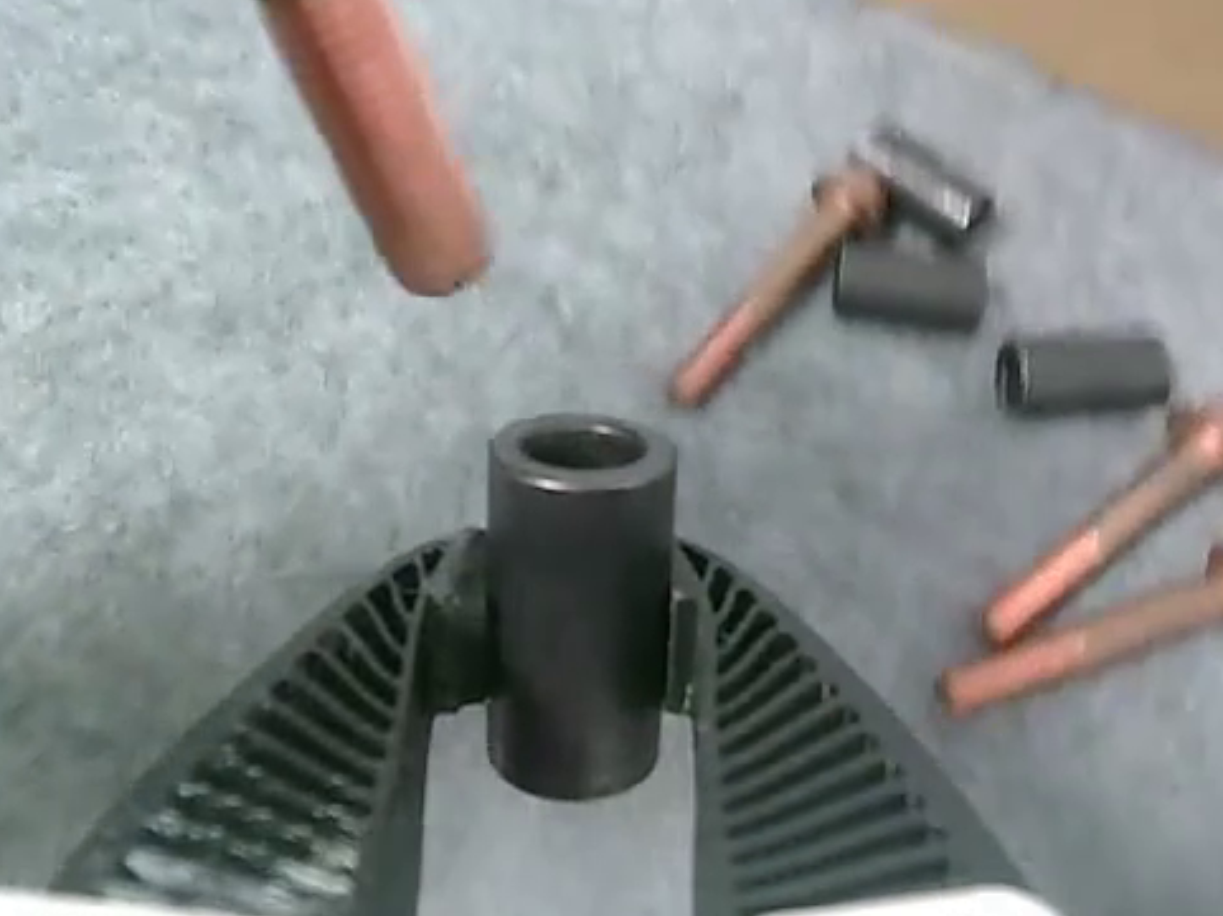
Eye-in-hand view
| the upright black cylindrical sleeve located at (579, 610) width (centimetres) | 1.9 |
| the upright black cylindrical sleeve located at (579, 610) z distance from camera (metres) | 0.118 |
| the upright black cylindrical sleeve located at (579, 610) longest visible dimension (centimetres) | 4.2 |
